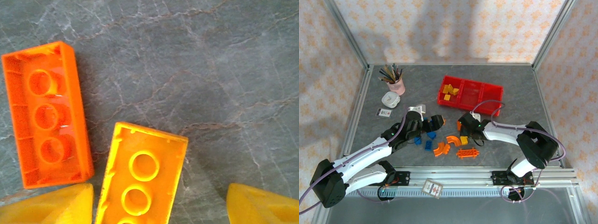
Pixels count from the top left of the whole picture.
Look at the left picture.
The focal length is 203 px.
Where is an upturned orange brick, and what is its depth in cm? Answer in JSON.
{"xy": [46, 114], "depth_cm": 9.6}
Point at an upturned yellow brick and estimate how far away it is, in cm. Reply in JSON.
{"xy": [140, 183], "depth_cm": 8.9}
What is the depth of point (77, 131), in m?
0.089
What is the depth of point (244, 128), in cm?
9.2
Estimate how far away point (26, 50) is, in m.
0.091
